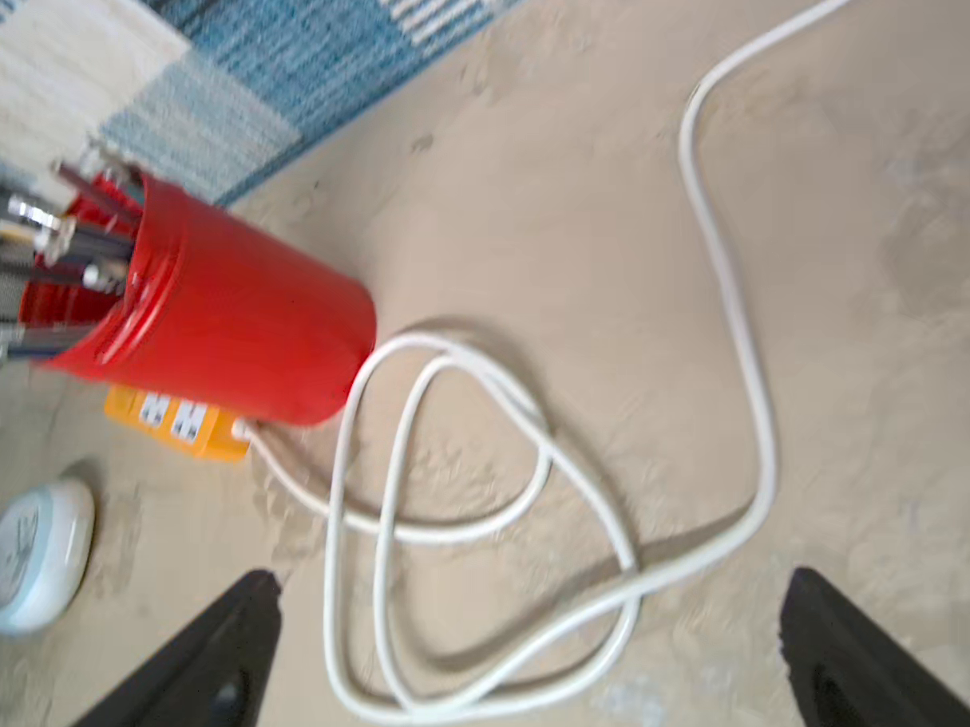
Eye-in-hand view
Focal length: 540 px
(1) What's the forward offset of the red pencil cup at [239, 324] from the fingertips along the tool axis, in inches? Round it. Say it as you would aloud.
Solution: Seven inches
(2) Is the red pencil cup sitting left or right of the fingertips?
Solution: Left
